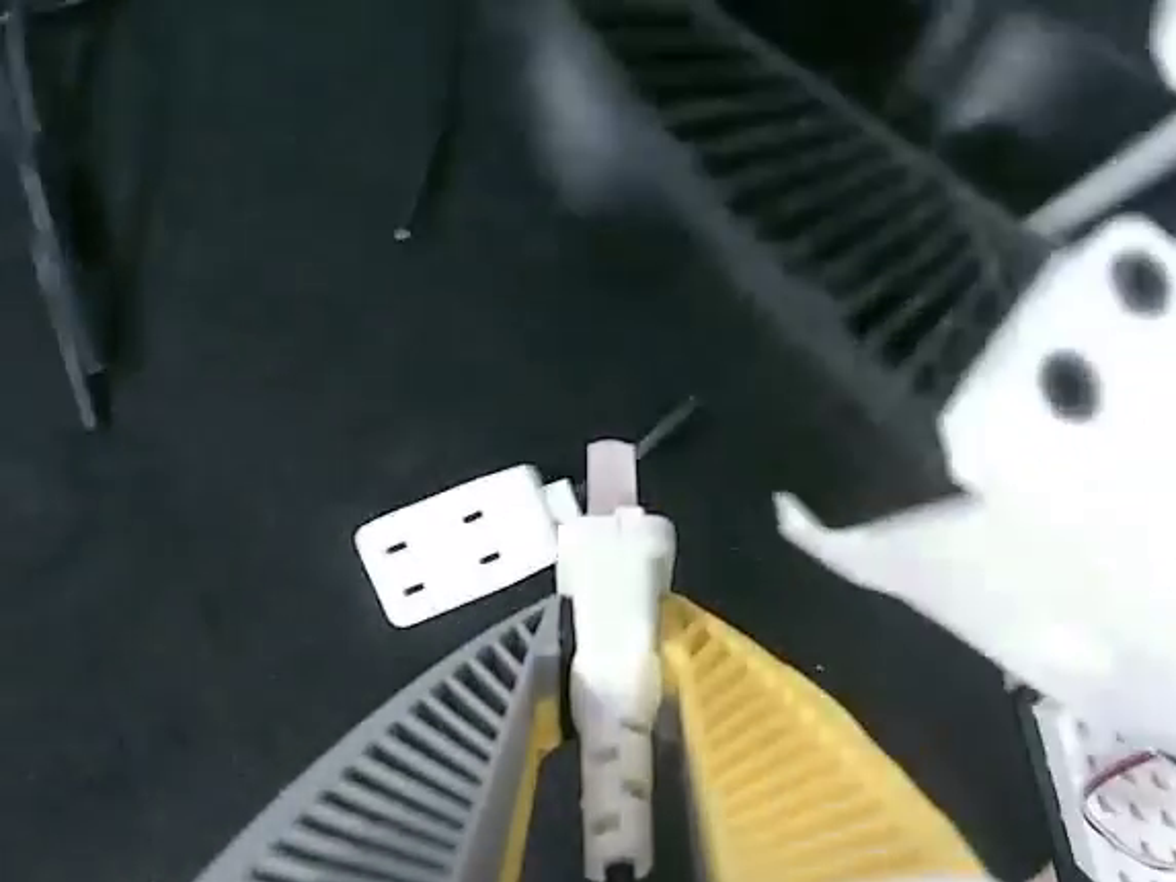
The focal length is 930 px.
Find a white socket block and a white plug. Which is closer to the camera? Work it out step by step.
White socket block: at (452, 544), depth ~ 25.5 cm
White plug: at (616, 583), depth ~ 12.5 cm
Comparison: 12.5 < 25.5
Closer to the camera: white plug
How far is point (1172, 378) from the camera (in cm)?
6.9
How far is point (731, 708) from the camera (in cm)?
10.9
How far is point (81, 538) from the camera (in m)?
0.273
